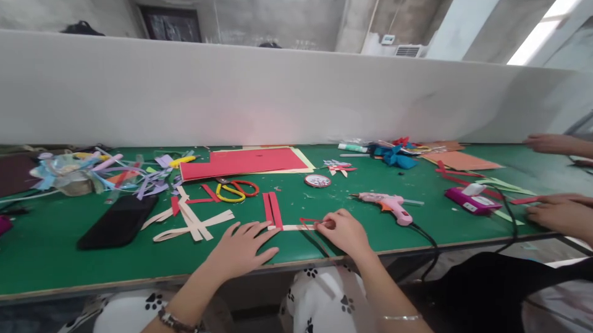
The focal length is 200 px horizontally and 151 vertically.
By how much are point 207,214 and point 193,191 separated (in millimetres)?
114

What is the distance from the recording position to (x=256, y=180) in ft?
1.751

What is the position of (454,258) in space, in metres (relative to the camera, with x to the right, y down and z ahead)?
(0.876, 0.680, 1.091)

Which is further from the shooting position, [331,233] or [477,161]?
[477,161]

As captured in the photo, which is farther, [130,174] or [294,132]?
[294,132]

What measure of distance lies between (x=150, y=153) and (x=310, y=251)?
656 mm

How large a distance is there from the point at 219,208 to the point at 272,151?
0.404 metres

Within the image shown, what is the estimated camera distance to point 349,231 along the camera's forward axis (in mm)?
331

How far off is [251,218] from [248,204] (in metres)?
0.051

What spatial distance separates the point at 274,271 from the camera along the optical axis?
0.317 meters

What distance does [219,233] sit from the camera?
34.6cm

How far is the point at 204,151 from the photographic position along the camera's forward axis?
697mm

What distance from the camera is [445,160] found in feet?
2.557

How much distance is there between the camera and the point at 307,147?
0.822 meters

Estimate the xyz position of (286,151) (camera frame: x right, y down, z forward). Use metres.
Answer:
(-0.041, -0.076, 0.764)

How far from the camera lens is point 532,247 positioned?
50.23 inches

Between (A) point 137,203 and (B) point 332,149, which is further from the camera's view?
(B) point 332,149

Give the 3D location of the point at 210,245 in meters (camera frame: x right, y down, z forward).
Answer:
(-0.154, 0.186, 0.322)

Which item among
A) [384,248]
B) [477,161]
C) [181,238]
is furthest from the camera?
[477,161]

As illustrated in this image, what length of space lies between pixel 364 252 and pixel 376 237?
0.105 m

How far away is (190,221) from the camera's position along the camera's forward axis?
364 mm

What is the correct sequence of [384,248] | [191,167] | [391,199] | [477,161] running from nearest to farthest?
1. [384,248]
2. [391,199]
3. [191,167]
4. [477,161]

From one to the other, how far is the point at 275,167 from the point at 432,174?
0.510 m
